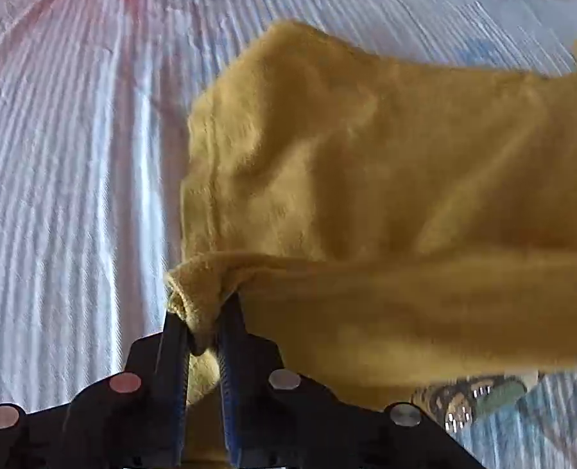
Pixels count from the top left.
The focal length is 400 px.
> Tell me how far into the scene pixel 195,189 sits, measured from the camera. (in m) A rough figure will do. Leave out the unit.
0.20
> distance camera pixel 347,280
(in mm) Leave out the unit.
163
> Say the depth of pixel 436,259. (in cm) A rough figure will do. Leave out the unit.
18
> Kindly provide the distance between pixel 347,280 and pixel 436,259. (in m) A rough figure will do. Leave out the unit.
0.05
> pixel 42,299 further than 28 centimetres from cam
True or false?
False
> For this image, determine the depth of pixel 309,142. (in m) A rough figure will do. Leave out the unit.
0.21
